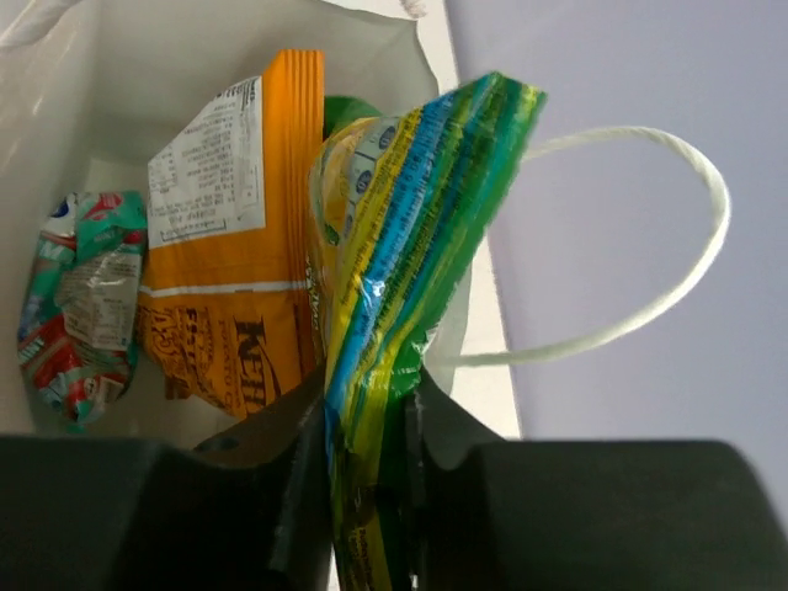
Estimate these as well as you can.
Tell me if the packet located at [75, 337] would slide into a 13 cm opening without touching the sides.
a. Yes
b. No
a
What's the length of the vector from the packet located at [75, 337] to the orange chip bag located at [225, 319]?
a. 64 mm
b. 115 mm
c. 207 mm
b
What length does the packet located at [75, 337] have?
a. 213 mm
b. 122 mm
b
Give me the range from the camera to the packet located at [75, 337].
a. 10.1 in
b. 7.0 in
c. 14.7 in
a
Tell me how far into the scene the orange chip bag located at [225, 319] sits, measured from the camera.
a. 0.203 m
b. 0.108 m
a
